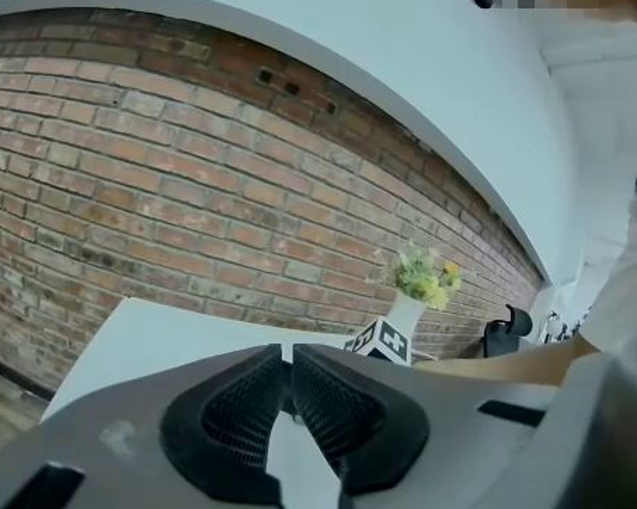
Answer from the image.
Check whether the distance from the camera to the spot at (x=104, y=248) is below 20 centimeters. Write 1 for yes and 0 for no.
0
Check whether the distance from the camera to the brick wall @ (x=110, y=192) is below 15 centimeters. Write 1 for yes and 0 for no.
0
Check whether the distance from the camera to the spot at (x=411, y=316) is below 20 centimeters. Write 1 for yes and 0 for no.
0
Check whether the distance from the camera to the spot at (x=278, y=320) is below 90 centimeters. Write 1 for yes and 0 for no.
1
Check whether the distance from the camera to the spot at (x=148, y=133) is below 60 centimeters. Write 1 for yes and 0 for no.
1
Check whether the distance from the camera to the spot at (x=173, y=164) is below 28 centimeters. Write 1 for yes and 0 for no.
0
